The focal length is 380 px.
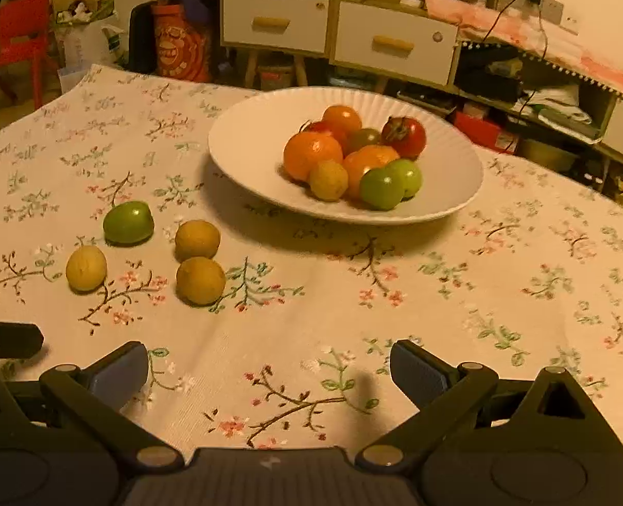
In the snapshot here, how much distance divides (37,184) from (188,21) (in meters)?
1.24

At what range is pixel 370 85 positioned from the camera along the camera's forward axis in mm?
1169

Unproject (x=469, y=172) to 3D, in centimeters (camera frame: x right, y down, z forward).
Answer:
(12.1, -6.1, 27.0)

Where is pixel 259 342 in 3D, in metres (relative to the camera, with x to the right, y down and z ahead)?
(-0.026, 0.045, 0.189)

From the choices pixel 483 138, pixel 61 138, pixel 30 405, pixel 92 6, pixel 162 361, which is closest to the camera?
pixel 30 405

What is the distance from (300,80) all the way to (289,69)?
0.06 metres

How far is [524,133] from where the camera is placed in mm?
1053

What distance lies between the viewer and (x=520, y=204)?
1.029ft

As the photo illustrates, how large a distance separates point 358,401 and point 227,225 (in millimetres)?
146

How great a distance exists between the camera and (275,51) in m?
1.15

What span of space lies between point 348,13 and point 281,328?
3.667 ft

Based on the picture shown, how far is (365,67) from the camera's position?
1097 mm

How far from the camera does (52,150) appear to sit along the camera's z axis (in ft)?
1.03

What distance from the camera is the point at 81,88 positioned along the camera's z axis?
44.2cm

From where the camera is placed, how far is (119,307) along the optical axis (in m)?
0.20

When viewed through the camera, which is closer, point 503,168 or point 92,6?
point 503,168

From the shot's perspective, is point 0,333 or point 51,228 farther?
point 51,228

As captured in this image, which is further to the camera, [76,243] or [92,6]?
[92,6]

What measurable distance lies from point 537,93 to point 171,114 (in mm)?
1107

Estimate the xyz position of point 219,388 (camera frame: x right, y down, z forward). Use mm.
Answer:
(-42, 64, 168)

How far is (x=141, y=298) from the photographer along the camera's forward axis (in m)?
0.20

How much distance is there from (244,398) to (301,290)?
7.2 centimetres

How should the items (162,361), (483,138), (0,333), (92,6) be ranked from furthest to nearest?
(92,6)
(483,138)
(162,361)
(0,333)
